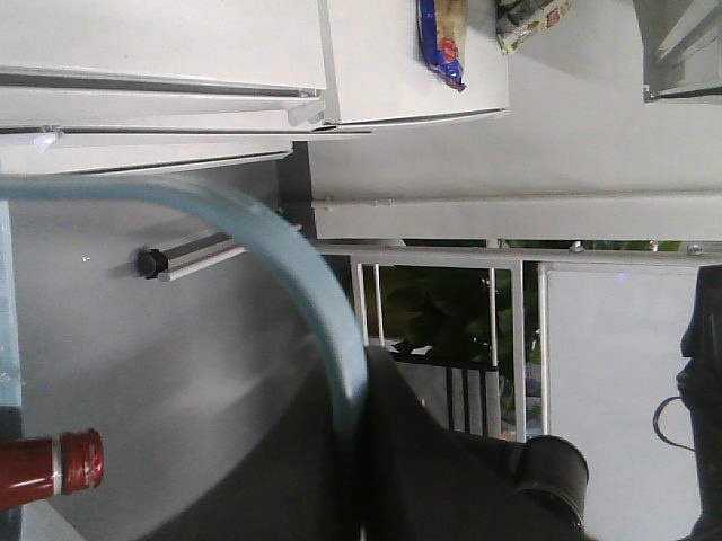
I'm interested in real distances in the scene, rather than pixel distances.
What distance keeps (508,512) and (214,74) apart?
313 millimetres

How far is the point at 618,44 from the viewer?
47.68 inches

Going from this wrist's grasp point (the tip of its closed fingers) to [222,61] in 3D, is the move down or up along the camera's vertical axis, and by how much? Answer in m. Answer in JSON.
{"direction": "up", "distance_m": 0.142}

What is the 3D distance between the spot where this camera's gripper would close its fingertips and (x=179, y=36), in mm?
250

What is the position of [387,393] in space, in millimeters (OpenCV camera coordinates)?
(7, 25, 94)

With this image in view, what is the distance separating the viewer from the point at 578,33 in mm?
1237

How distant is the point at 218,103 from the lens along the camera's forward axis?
0.347 meters

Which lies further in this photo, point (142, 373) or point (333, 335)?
point (142, 373)

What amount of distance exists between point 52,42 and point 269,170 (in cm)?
135.7

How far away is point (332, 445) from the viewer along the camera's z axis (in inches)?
3.17

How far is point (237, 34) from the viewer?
13.77 inches

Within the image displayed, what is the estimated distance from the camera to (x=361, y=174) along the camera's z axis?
1.526m

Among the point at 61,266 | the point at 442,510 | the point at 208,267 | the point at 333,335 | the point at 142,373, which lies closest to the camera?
the point at 442,510

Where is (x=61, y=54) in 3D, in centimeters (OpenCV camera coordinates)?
(-12.2, -8.1, 23.7)

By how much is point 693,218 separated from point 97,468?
1.289 metres

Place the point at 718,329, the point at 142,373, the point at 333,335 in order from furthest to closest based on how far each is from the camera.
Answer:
the point at 142,373, the point at 718,329, the point at 333,335

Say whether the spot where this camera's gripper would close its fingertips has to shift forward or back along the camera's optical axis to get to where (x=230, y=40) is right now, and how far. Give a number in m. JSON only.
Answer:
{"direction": "forward", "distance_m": 0.223}

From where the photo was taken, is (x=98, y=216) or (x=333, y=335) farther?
(x=98, y=216)

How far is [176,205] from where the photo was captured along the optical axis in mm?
90

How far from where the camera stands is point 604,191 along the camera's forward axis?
1.288 meters

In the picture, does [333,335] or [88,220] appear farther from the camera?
[88,220]

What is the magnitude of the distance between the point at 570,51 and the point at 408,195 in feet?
1.662

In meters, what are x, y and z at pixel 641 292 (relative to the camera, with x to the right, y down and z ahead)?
(0.550, 0.088, 1.048)

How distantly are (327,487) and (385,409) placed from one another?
0.022 meters

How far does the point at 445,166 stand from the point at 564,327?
514mm

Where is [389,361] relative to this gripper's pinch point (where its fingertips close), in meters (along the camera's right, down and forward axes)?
(0.008, -0.007, -0.012)

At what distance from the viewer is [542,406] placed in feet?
3.869
